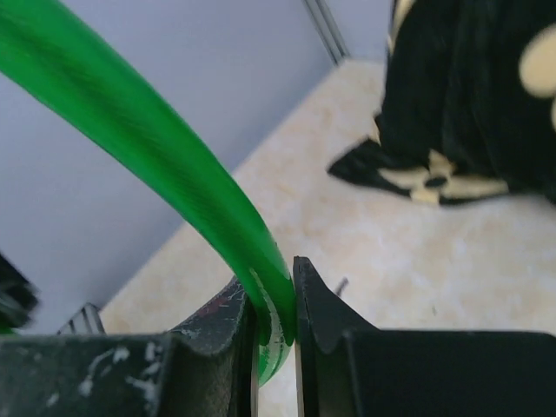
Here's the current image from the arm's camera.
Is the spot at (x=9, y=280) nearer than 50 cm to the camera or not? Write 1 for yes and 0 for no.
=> 1
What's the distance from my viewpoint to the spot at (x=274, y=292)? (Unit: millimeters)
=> Its depth is about 96 mm.
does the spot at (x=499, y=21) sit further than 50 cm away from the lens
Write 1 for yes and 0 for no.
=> 0
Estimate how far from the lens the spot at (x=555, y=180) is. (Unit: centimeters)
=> Roughly 30.4 cm from the viewpoint.
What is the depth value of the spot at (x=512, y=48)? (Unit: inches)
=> The spot at (x=512, y=48) sits about 11.6 in away.
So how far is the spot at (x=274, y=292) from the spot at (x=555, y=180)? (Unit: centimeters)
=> Roughly 31.7 cm in a straight line.
